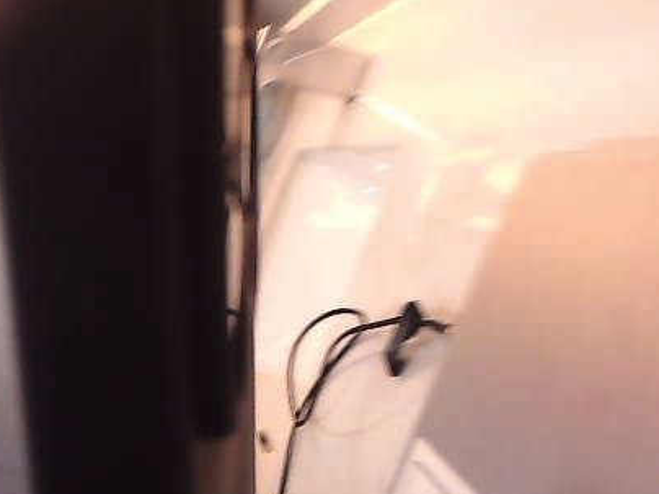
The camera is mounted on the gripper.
Taking depth into account, what's the distance between the point at (521, 204) and the point at (287, 442)?
(A) 59 mm (B) 103 mm (C) 314 mm (D) 180 mm
Answer: C
Taking depth into account, what's the distance between the point at (341, 165) and the point at (482, 90)?
(A) 294 mm (B) 186 mm (C) 463 mm
Answer: A
Taking depth into account, what's the distance between the point at (344, 106) and the point at (79, 432)?
(A) 1199 mm (B) 1960 mm (C) 733 mm
Answer: C
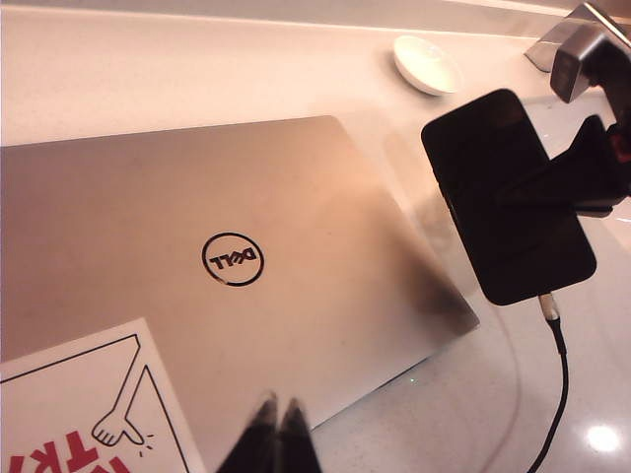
Taking depth into account, what's the distance between the point at (585, 431) and the point at (262, 285)?
(A) 143 mm (B) 284 mm (C) 72 mm (D) 564 mm
Answer: B
Taking depth into account, what's the distance between the point at (117, 290) and the point at (323, 412)?
(A) 68 mm (B) 135 mm
Answer: B
Taking depth into account, what's the distance between the point at (224, 86) and the point at (263, 88)?
(A) 40 mm (B) 22 mm
Answer: A
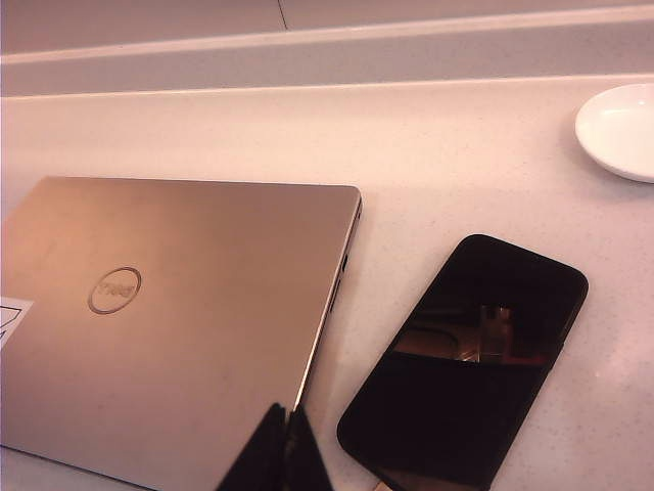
Taking depth into account, what's the distance between the point at (603, 267) and the point at (13, 305)?
(A) 417 mm (B) 194 mm (C) 284 mm
Answer: A
Taking depth into account, what's the distance between the point at (177, 251) and the point at (557, 92)?
(A) 163 mm (B) 344 mm
Answer: B
Taking depth into account, what's the distance between the point at (230, 120) and the point at (291, 361)?
(A) 302 mm (B) 647 mm (C) 141 mm (D) 66 mm
Answer: A
